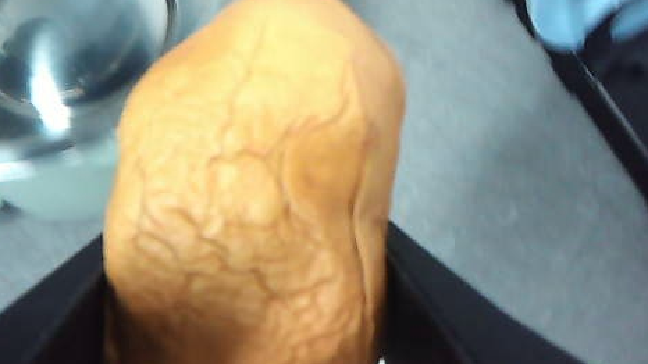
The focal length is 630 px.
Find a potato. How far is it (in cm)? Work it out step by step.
Pixel: (257, 135)
Opposite edges: (112, 196), (386, 223)
Apparent size = √((386 - 112)² + (223 - 196)²) = 275 px
Physical size ≈ 4.4 cm
Distance from the camera = focal length · physical size / apparent size = 630 · 4.4 / 275 = 10.1 cm
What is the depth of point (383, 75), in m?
0.101
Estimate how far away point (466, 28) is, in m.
0.429
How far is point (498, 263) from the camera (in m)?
0.378
